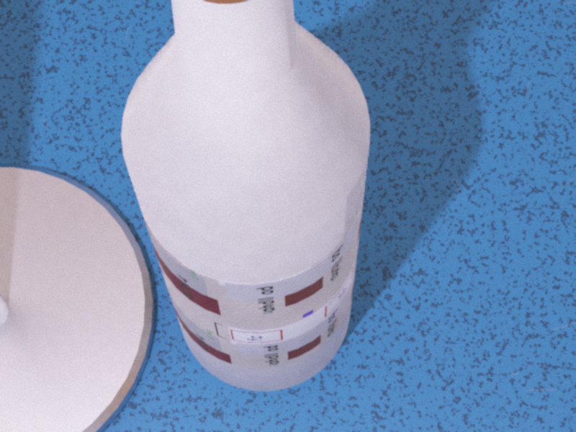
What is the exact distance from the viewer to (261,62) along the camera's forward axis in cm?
31.1

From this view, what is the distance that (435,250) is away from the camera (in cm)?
56.1

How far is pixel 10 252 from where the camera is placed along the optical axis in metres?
0.549

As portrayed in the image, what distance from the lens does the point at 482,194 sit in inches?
22.47

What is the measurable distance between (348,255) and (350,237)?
1.9 centimetres

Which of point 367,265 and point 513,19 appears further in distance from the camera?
point 513,19

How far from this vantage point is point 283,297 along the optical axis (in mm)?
417

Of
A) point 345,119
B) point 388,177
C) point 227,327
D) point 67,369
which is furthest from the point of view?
point 388,177

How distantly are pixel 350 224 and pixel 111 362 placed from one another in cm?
17.1

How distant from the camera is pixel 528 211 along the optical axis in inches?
22.34

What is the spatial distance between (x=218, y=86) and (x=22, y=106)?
0.292m

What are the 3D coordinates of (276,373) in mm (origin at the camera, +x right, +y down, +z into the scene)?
(-5, 65, 512)

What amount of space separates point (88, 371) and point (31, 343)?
0.092 ft

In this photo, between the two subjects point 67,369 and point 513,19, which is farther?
point 513,19

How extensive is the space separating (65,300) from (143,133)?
0.199 m

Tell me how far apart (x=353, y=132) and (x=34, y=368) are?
22.6 centimetres

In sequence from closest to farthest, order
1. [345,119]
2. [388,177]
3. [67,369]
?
[345,119] < [67,369] < [388,177]

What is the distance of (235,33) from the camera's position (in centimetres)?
29.6

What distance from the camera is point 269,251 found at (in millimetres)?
373

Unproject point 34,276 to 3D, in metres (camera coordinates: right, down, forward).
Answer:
(-0.111, 0.026, 0.545)

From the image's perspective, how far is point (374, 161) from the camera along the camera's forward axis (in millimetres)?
577

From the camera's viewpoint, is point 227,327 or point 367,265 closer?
point 227,327

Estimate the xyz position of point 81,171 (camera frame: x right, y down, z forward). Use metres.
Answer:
(-0.096, -0.021, 0.578)
